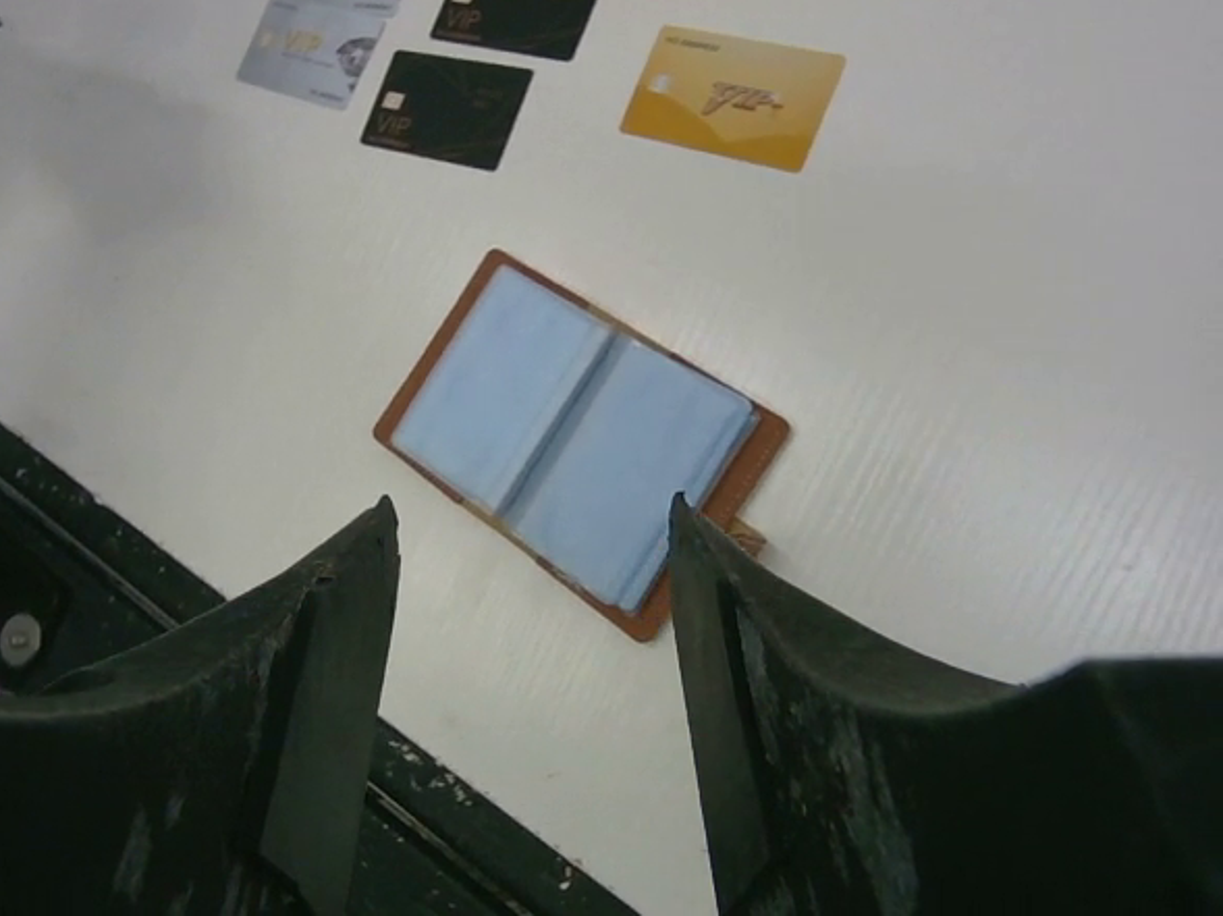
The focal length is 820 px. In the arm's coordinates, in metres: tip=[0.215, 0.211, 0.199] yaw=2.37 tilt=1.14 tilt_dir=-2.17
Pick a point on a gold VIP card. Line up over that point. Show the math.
Gold VIP card: at (731, 96)
Going straight down, the gripper lands at: (717, 576)
Offset right in the picture ≈ 0.020 m
Offset up in the picture ≈ 0.202 m
Picture right, in the arm's axes = (cos(yaw), sin(yaw)) = (cos(2.37), sin(2.37)) = (-0.717, 0.697)
Picture up, in the arm's axes = (-sin(yaw), cos(yaw)) = (-0.697, -0.717)
Move = offset right × picture right + offset up × picture up = 0.020 × (-0.717, 0.697) + 0.202 × (-0.697, -0.717) = (-0.155, -0.131) m
Goal = tip + move = (0.215, 0.211) + (-0.155, -0.131) = (0.060, 0.080) m
Length of the move = √((-0.155)² + (-0.131)²) = 0.203 m
Lined up before the move (within 0.02 m)? 0.203 ≥ 0.02, so no
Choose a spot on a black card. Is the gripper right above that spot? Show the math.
Black card: at (513, 1)
Going straight down, the gripper lands at: (717, 576)
Offset right in the picture ≈ -0.082 m
Offset up in the picture ≈ 0.280 m
Picture right, in the arm's axes = (cos(yaw), sin(yaw)) = (cos(2.37), sin(2.37)) = (-0.717, 0.697)
Picture up, in the arm's axes = (-sin(yaw), cos(yaw)) = (-0.697, -0.717)
Move = offset right × picture right + offset up × picture up = -0.082 × (-0.717, 0.697) + 0.280 × (-0.697, -0.717) = (-0.136, -0.258) m
Goal = tip + move = (0.215, 0.211) + (-0.136, -0.258) = (0.079, -0.047) m
Length of the move = √((-0.136)² + (-0.258)²) = 0.292 m
Lined up (within 0.02 m)? 0.292 ≥ 0.02, so no
